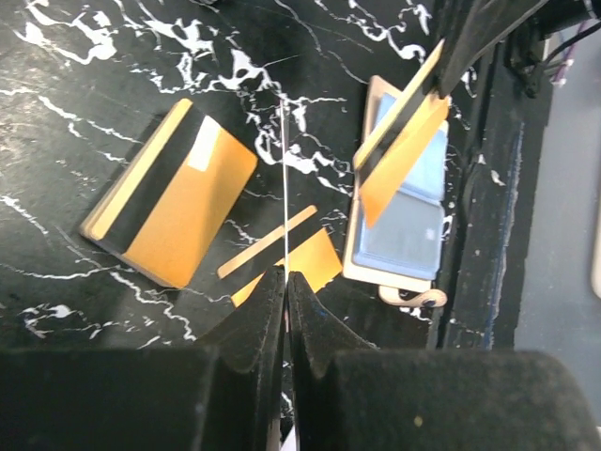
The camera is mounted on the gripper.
The spot at (120, 164) sits 0.208 m from the camera.
The depth of the spot at (479, 213) is 0.422 m.
The spot at (123, 337) appears at a camera distance of 0.206 m.
The distance from the camera to the spot at (270, 24) is 0.271 m.
Of the spot at (146, 318) and the spot at (586, 389), the one sitting further away is the spot at (586, 389).
